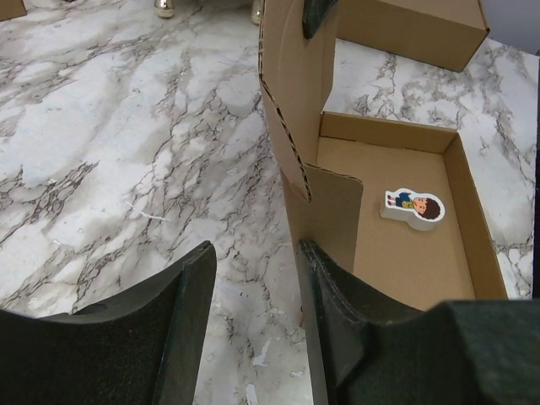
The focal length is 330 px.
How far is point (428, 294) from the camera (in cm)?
25.5
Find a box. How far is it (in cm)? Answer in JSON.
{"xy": [440, 33], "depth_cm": 42.9}
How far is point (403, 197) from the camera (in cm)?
28.6
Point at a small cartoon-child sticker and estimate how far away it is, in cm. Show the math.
Location: (420, 210)
Edges: (382, 202), (443, 216)
Apparent span = sqrt((443 - 382)^2 + (216 - 202)^2) = 63 px
Physical span: about 5.3 cm
Depth = focal length * physical span / apparent span = 330 * 5.3 / 63 = 27.8 cm
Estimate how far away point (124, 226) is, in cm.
25.5
